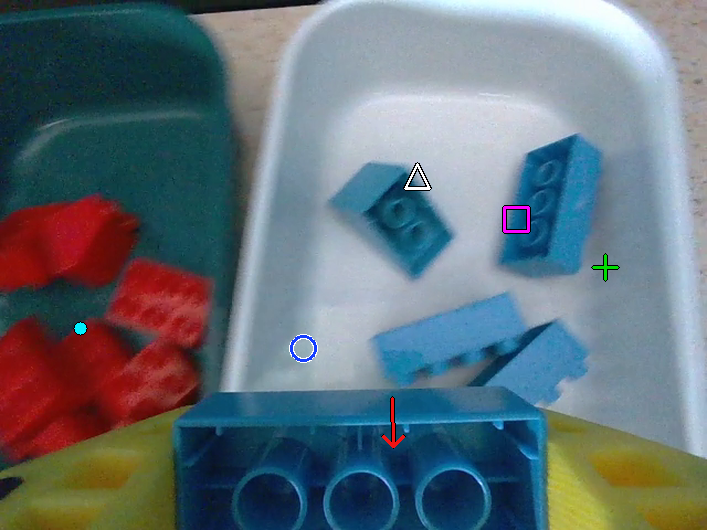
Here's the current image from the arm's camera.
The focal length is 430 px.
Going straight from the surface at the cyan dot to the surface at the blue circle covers 108 mm.
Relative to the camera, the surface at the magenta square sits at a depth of 215 mm.
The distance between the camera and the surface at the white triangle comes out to 231 mm.
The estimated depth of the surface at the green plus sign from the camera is 188 mm.
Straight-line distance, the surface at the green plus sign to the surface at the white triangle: 101 mm.
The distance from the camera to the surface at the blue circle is 213 mm.
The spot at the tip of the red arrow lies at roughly 77 mm from the camera.
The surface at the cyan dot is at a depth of 208 mm.
